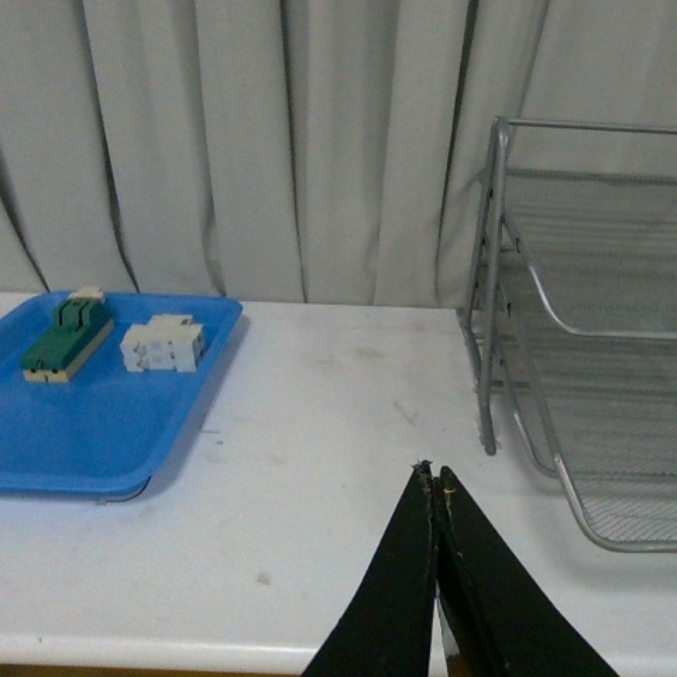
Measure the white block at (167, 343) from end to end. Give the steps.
True size ≈ 8.4 cm
Opposite edges: (122, 342), (205, 344)
Size in the image = √((205 − 122)² + (344 − 342)²) = 83 px
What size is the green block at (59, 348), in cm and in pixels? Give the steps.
True size ≈ 12.3 cm
Opposite edges: (32, 382), (103, 296)
Size in the image = √((103 − 32)² + (382 − 296)²) = 112 px
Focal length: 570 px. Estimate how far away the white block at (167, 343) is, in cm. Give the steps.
Depth = focal length × true size ÷ size in the image = 570 × 8.4 ÷ 83 = 57.7 cm
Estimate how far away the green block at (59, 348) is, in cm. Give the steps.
Depth = focal length × true size ÷ size in the image = 570 × 12.3 ÷ 112 = 62.6 cm
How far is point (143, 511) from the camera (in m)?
0.431
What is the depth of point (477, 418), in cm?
54.6
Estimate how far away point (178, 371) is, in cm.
59.6
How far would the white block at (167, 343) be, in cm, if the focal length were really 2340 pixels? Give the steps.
Depth = focal length × true size ÷ size in the image = 2340 × 8.4 ÷ 83 = 236.8 cm
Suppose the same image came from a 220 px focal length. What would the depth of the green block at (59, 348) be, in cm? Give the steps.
Depth = focal length × true size ÷ size in the image = 220 × 12.3 ÷ 112 = 24.2 cm
